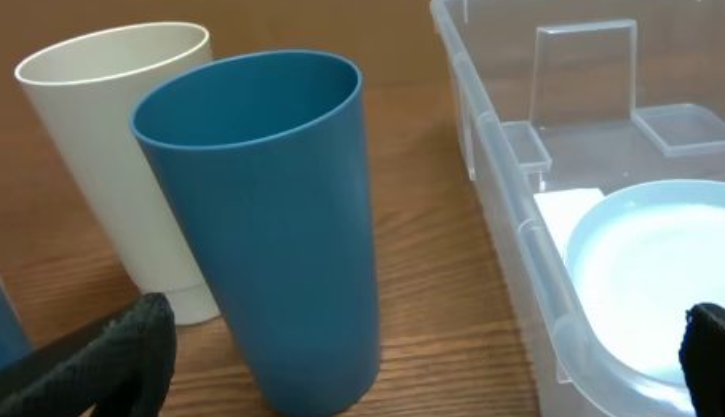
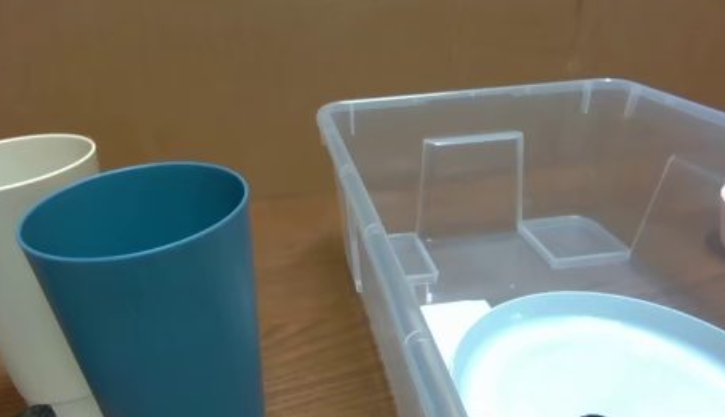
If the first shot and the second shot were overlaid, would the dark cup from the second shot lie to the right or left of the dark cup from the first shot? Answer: left
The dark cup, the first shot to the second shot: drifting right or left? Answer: left
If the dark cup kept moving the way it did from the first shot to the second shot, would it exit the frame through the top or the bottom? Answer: the bottom
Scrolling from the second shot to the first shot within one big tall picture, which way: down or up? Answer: down
